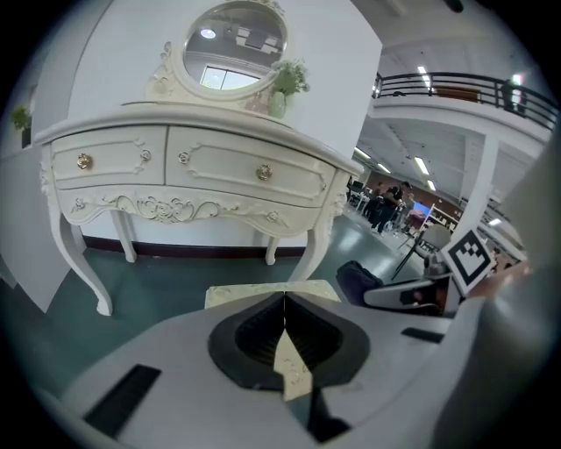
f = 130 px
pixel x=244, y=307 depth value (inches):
2.9
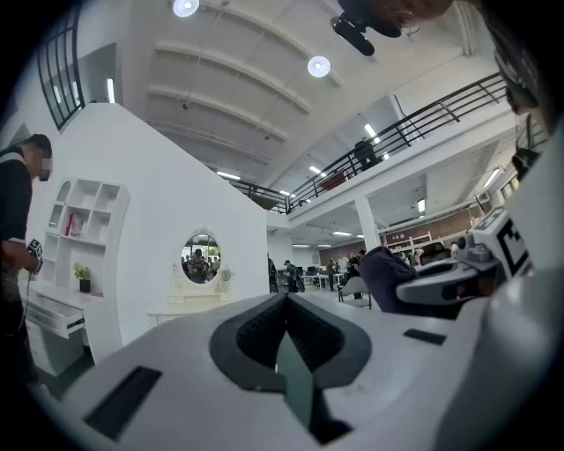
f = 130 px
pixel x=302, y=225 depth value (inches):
176.0
